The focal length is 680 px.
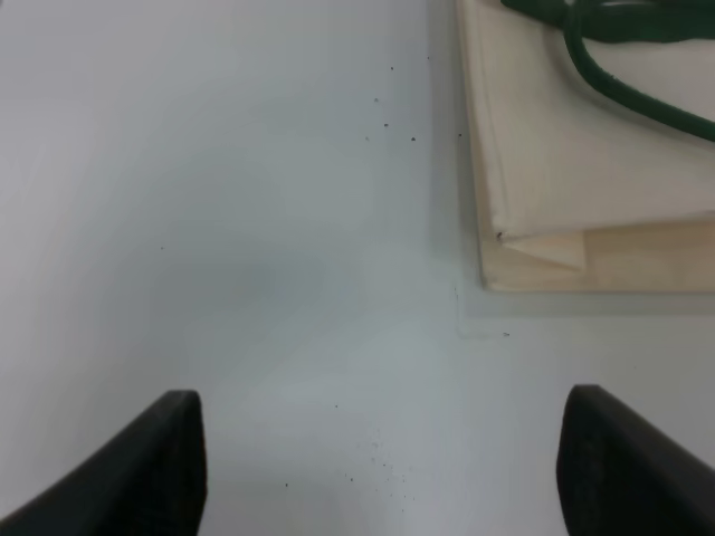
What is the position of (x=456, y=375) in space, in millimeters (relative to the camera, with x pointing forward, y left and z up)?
(380, -56, -62)

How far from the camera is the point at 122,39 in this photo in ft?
1.78

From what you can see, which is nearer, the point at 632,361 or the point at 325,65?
the point at 632,361

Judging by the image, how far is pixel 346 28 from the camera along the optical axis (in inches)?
21.30

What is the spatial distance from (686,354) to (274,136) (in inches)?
11.68

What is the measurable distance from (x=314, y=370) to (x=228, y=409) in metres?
0.05

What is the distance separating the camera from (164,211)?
17.63 inches

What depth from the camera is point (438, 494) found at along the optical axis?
34.6 centimetres

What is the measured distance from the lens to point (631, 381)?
375mm

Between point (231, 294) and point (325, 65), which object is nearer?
point (231, 294)

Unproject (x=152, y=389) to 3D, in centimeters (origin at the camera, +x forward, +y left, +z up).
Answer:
(38.2, 11.4, -7.0)

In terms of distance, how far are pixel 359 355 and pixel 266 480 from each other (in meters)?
0.09

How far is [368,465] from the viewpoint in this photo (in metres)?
0.35

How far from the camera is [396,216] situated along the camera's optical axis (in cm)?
44.1

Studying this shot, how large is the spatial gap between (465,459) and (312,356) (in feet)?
0.33

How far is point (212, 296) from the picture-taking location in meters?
0.41

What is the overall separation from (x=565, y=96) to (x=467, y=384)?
227 millimetres

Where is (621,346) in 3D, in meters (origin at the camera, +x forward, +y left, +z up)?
(0.386, -0.150, -0.047)

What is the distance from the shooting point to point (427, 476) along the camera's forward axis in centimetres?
35.1

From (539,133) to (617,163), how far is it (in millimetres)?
53

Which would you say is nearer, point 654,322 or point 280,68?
point 654,322
